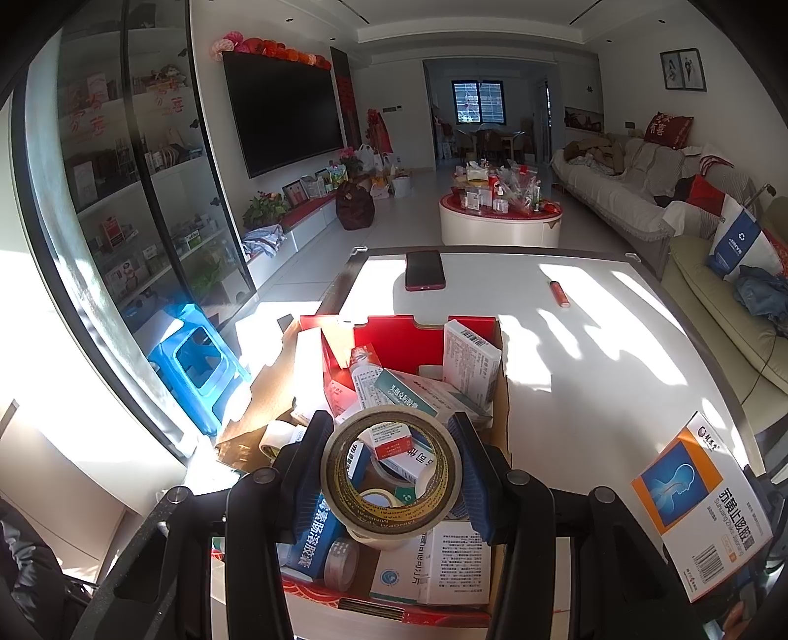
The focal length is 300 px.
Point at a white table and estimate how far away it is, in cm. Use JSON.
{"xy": [592, 375], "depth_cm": 34.3}
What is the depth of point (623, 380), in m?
0.323
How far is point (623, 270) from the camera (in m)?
0.535
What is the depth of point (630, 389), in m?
0.309
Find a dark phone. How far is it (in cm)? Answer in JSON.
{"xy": [424, 269], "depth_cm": 59.9}
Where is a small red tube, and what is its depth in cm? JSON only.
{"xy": [560, 294], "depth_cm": 48.2}
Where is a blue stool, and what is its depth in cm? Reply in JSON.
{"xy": [198, 365], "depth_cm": 121.7}
